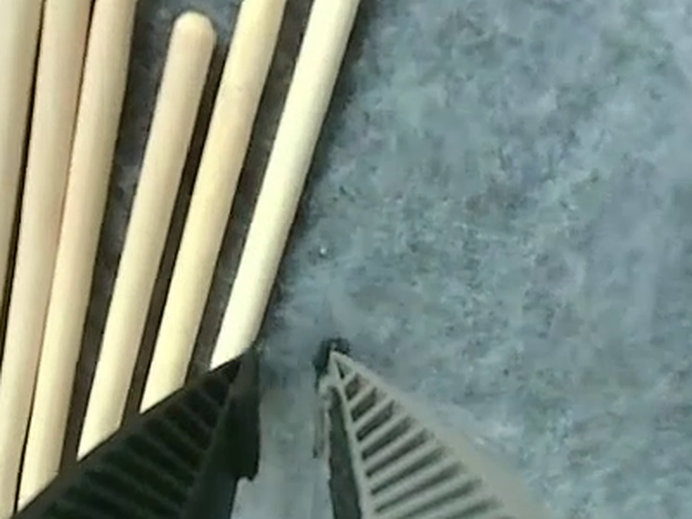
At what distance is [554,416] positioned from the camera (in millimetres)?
130

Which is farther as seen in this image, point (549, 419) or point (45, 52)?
point (549, 419)

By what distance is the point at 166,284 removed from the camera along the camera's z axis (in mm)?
123

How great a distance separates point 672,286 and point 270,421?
0.067 m

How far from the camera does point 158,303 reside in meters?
0.124

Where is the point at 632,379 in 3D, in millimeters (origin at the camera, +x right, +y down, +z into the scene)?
(45, 19, 127)

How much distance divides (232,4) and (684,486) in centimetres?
10.6

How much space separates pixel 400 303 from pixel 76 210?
0.168ft

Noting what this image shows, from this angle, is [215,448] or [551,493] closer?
[215,448]

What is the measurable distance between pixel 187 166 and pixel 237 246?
1.4 centimetres

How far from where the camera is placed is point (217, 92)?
0.365ft

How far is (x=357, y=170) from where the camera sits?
11.4 cm

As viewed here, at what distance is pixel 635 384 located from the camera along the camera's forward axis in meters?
0.127

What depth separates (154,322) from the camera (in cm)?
12.5

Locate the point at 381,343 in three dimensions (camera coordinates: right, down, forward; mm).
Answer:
(6, 13, 125)

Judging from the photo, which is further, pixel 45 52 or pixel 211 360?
pixel 211 360

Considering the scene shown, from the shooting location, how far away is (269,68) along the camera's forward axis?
10.8cm

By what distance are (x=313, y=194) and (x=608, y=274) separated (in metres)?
0.046

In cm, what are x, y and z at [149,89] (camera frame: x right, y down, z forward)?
(-2.8, -2.5, 11.1)

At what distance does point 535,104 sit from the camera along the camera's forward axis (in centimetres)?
11.0

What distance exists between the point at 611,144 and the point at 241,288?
0.057 metres
